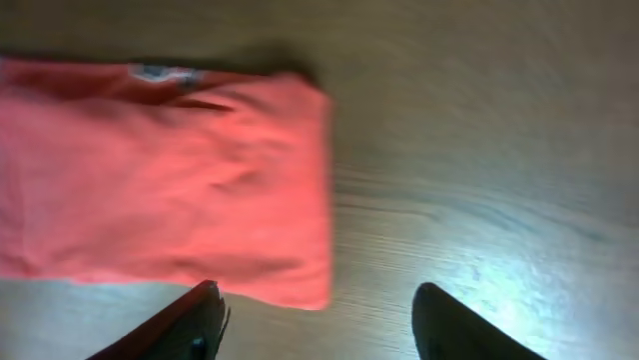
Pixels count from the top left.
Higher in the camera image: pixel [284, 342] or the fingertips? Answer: the fingertips
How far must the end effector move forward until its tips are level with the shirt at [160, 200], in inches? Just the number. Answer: 5.0
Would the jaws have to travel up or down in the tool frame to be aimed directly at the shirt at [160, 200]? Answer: down
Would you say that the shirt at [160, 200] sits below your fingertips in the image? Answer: no
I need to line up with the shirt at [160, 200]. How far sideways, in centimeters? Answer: 11.1 left
